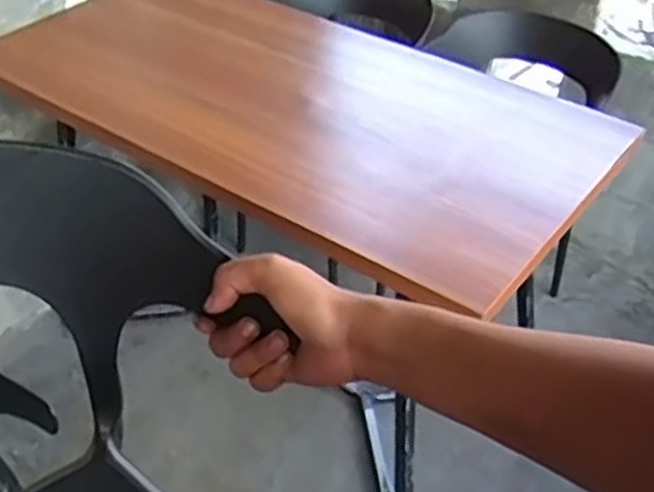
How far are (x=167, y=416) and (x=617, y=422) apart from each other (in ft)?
4.75

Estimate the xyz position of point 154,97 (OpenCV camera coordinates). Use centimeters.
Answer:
(-32.8, -28.3, 148.0)

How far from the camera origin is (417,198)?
4.064ft

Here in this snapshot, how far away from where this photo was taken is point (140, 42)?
170.4 centimetres

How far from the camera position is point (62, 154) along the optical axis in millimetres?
497

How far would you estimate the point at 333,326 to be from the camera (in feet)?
1.57

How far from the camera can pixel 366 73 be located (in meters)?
1.61

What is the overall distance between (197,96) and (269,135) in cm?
21.0

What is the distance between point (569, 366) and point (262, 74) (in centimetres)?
120.7

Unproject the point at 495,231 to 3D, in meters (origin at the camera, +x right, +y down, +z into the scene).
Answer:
(0.256, -0.021, 1.177)

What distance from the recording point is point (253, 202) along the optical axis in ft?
4.00

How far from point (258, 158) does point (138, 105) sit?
0.31m

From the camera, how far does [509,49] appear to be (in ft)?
6.32

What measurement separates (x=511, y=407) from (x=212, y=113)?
1079 millimetres

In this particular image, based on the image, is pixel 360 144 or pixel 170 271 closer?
pixel 170 271

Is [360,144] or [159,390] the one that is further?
[159,390]

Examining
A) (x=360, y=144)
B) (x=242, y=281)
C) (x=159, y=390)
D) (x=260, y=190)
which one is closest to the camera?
(x=242, y=281)

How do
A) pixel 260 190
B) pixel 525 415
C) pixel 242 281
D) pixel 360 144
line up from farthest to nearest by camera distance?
pixel 360 144 > pixel 260 190 > pixel 242 281 > pixel 525 415

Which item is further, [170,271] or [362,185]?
[362,185]

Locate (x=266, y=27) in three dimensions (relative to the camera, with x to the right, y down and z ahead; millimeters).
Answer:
(-130, -469, 1689)

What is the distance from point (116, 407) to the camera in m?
0.65

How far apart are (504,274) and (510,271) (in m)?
0.01

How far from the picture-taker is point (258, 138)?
1355 mm
